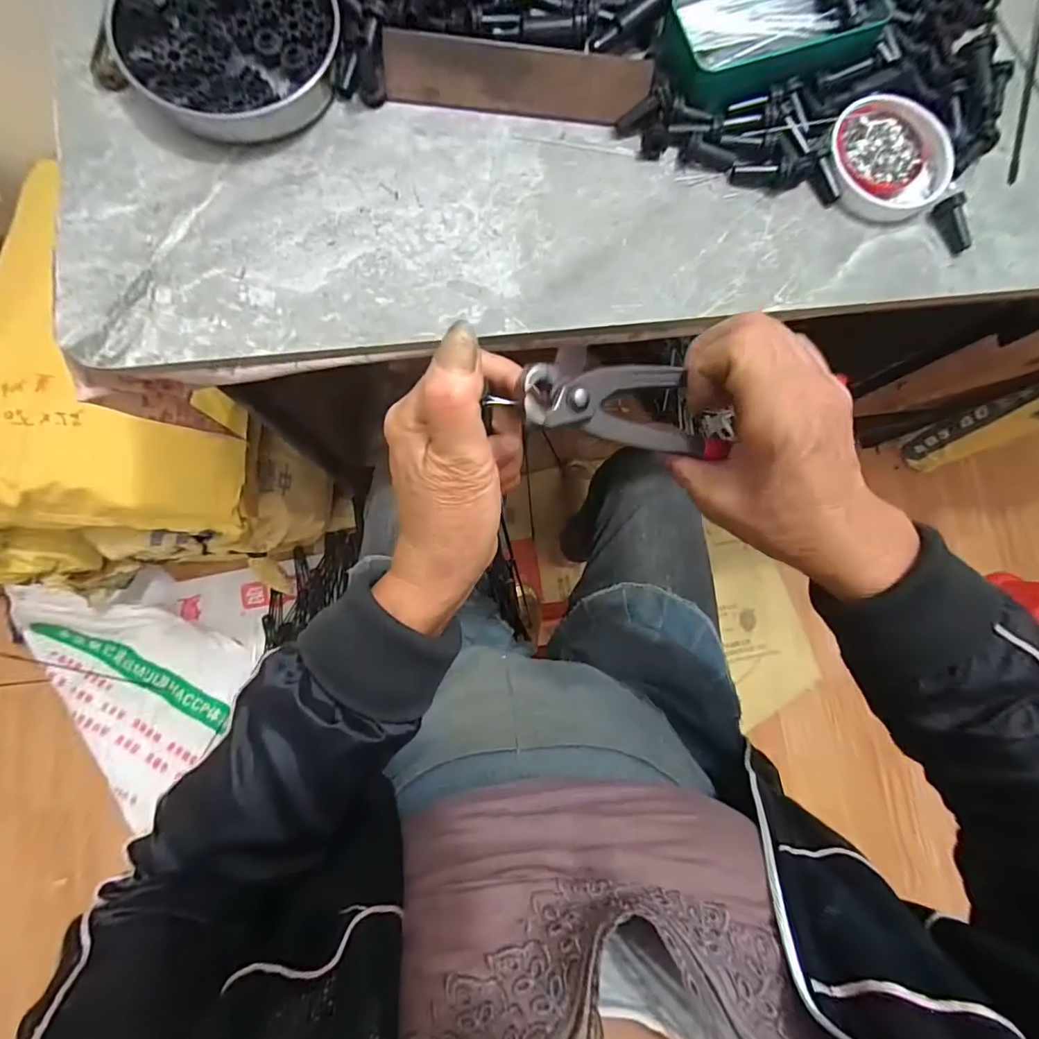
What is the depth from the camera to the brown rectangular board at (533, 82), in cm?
34.1
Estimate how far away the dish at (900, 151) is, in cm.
36.0
